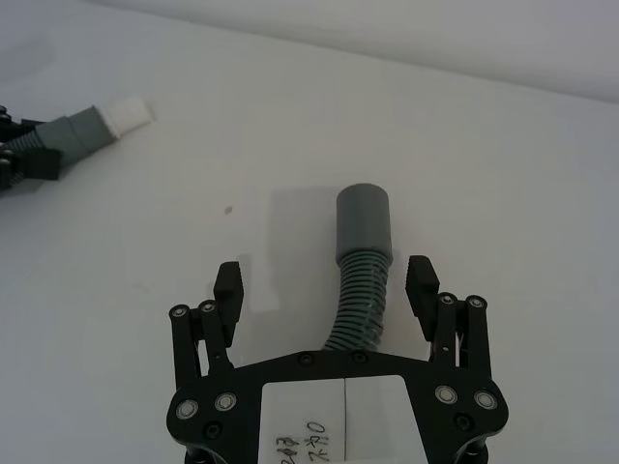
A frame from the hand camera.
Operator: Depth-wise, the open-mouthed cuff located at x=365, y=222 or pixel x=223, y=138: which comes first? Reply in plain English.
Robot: The open-mouthed cuff located at x=365, y=222 is closest.
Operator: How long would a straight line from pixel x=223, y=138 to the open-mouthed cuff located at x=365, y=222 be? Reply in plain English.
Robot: Straight line: 12.3 cm.
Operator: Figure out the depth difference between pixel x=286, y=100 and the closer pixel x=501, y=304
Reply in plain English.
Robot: Roughly 8.4 cm farther from the camera.
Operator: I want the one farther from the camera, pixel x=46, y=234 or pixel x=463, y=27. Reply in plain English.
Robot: Farther: pixel x=463, y=27
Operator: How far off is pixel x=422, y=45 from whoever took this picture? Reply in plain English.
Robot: Pixel x=422, y=45 sits about 27.5 cm away.
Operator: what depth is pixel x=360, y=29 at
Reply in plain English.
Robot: Estimated at 28.5 cm.
